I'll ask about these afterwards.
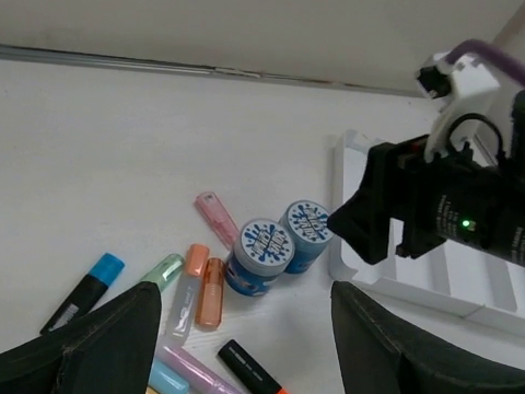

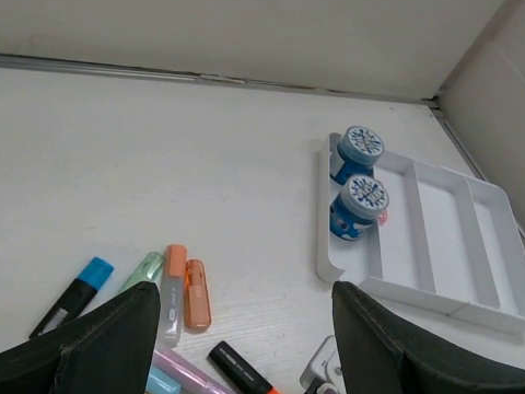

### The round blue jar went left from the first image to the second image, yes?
No.

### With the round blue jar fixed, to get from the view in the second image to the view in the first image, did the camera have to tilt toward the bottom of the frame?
No.

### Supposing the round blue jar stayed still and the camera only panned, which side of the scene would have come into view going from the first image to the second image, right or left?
Left.

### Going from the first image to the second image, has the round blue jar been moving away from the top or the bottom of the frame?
The bottom.

